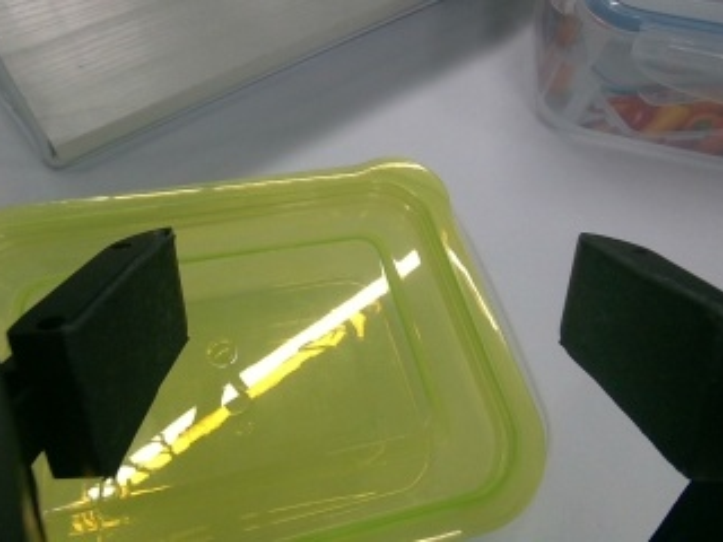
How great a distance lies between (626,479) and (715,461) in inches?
4.27

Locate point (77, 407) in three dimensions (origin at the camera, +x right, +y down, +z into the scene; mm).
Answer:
(-42, 20, 70)

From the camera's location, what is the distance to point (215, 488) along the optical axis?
0.151 metres

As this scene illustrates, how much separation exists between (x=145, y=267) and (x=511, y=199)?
0.184 meters

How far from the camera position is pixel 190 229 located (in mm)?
198

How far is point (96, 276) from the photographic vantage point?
0.265 feet

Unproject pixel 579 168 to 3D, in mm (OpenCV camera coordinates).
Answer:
(109, -51, 249)

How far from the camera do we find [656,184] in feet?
0.825

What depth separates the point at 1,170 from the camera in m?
0.200

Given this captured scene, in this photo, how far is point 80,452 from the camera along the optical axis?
7.3 centimetres

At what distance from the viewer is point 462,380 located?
0.182 metres

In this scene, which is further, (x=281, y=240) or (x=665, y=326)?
(x=281, y=240)

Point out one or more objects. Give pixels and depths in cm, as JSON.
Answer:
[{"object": "green lid", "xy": [315, 373], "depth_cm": 17.5}]

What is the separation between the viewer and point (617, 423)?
183 millimetres

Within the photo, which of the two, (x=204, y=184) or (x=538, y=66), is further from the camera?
(x=538, y=66)

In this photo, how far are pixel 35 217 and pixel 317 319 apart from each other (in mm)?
99

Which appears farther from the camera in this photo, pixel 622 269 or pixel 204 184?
pixel 204 184
